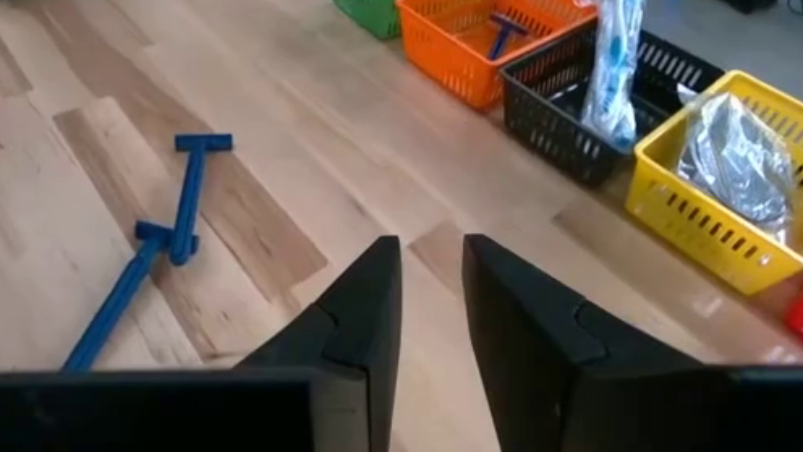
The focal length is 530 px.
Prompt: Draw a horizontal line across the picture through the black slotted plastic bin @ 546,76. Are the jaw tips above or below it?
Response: Below.

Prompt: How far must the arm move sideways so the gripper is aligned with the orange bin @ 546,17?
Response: Right by 5.3 inches.

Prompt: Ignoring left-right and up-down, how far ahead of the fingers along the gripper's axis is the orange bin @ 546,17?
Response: Roughly 16.2 inches.

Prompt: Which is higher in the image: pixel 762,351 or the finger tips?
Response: The finger tips.

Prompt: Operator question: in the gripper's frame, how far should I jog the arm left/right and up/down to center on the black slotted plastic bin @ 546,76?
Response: Right by 4.6 inches / down by 1.1 inches.

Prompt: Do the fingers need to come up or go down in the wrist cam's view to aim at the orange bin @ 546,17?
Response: Up.

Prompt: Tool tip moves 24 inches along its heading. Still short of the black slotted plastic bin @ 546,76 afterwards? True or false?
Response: False.

